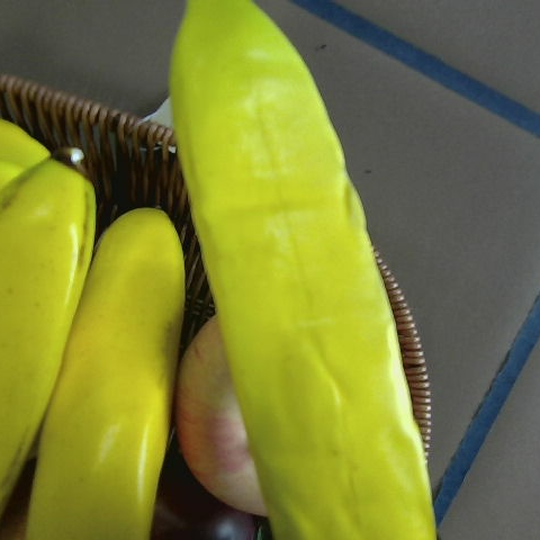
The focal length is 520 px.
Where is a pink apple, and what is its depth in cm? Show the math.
Position in the image: (210, 424)
Edges: (189, 347), (229, 505)
Apparent size = sqrt((229 - 189)^2 + (505 - 347)^2) = 163 px
Real size ≈ 5.6 cm
Depth = focal length * real size / apparent size = 520 * 5.6 / 163 = 17.9 cm
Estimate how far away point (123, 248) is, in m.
0.19
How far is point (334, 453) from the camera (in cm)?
10.9
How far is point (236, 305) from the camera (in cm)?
12.1
